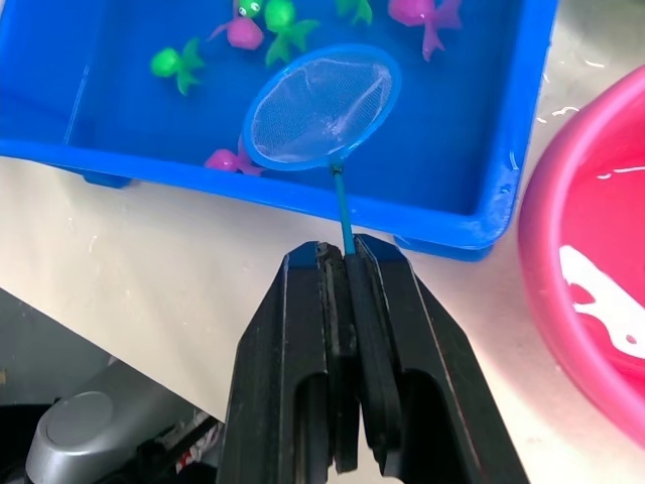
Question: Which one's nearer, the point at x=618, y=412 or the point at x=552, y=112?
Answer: When the point at x=618, y=412 and the point at x=552, y=112 are compared by distance to the camera, the closer is the point at x=618, y=412.

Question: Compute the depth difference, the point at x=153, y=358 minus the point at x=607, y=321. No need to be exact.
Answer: The camera's distance to the point at x=153, y=358 is greater than its distance to the point at x=607, y=321 by 4in.

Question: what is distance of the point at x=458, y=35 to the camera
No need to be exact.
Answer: Relative to the camera, the point at x=458, y=35 sits at a depth of 8in.

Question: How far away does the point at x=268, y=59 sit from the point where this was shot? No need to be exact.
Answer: From the lens, the point at x=268, y=59 is about 9in away.

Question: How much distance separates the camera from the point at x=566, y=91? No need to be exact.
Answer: The distance from the camera to the point at x=566, y=91 is 7in.

